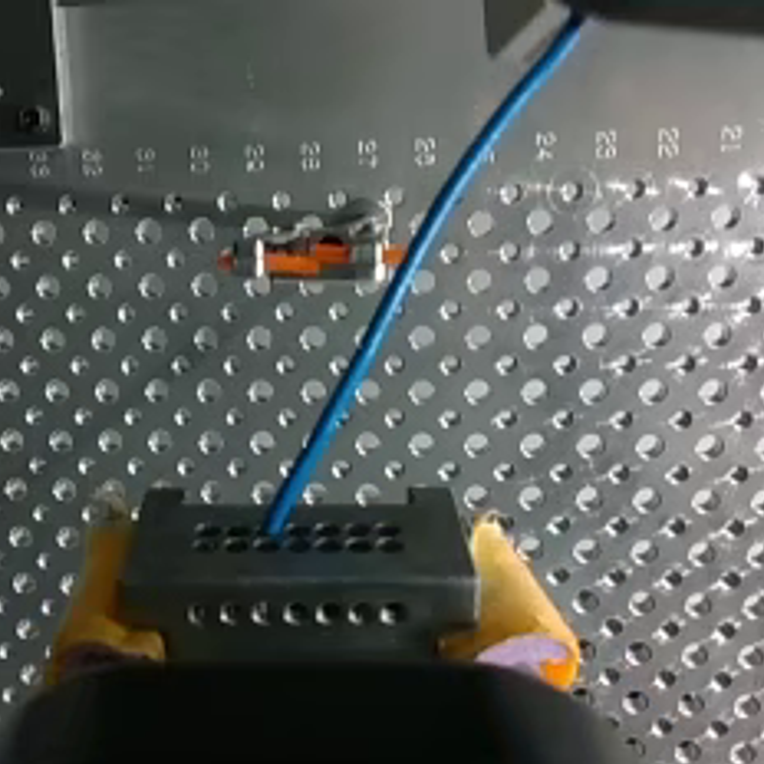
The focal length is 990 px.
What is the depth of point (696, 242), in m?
0.337
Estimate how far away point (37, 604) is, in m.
0.404
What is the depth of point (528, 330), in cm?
35.4
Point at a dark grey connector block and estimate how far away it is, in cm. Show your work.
Pixel: (298, 571)
Edge pixels: (123, 574), (475, 574)
Size in pixels = 475 - 123 = 352 px
Actual size ≈ 4.1 cm
Distance from the camera = focal length * actual size / size in pixels = 990 * 4.1 / 352 = 11.5 cm
